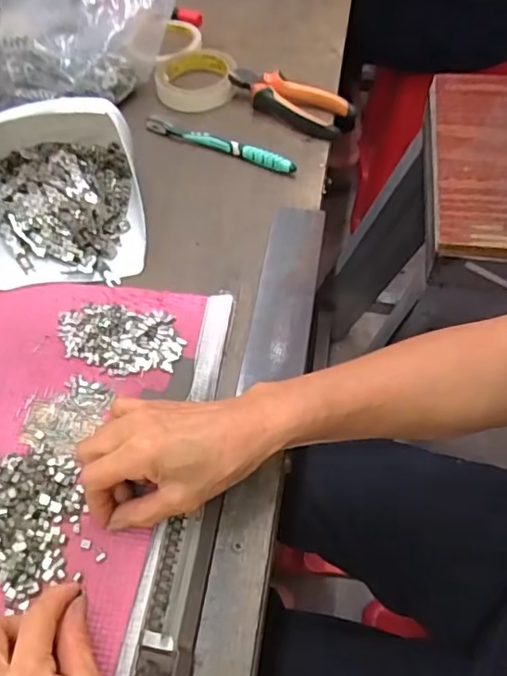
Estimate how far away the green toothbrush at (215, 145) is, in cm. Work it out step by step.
Edges: (147, 120), (297, 170)
Physical size across the view ~ 17.1 cm
Apparent size = sqrt((297 - 147)**2 + (170 - 120)**2) = 158 px
Focal length ~ 570 px
Depth = focal length * physical size / apparent size = 570 * 17.1 / 158 = 61.7 cm
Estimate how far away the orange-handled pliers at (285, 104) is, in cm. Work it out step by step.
Edges: (228, 77), (355, 126)
Physical size across the view ~ 15.2 cm
Apparent size = sqrt((355 - 228)**2 + (126 - 77)**2) = 136 px
Depth = focal length * physical size / apparent size = 570 * 15.2 / 136 = 63.7 cm
